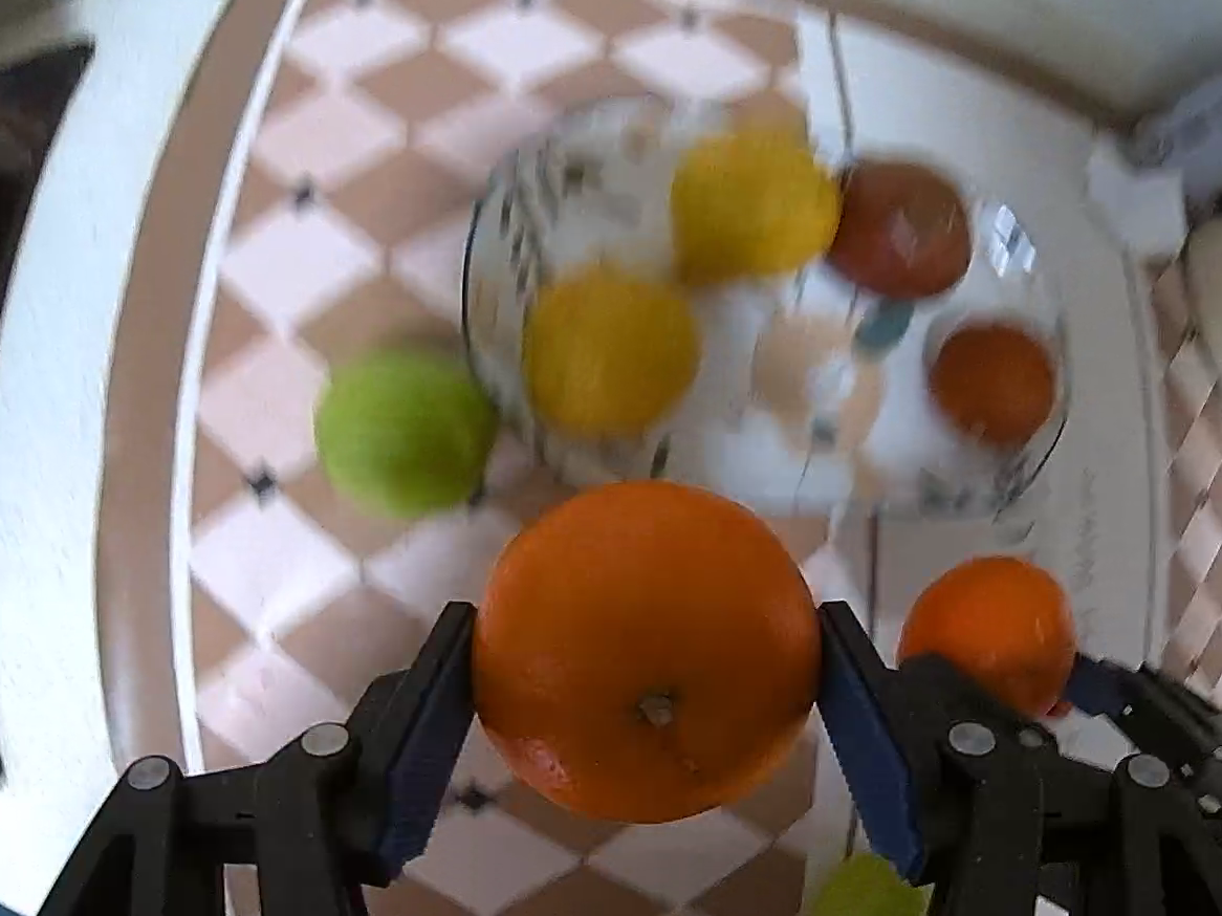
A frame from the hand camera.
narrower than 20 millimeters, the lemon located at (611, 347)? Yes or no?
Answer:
no
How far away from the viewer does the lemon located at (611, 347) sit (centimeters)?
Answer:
about 18.9 centimeters
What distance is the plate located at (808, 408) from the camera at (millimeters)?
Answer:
about 255 millimeters
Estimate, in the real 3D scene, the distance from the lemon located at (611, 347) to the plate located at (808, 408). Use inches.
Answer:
about 4.0 inches
